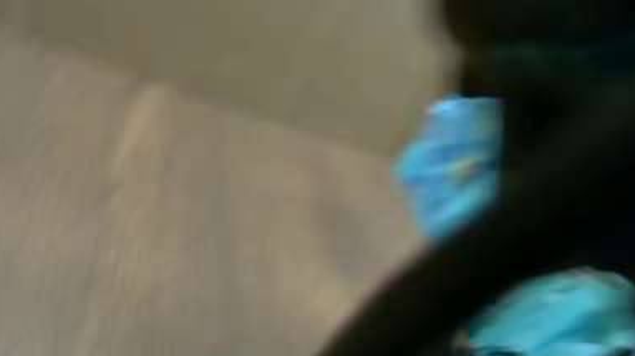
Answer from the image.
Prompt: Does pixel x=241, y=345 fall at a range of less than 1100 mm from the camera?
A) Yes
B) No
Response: A

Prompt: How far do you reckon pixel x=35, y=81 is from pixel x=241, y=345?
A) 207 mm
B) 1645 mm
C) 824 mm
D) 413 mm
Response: D

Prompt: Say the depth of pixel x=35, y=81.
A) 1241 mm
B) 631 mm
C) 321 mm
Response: B

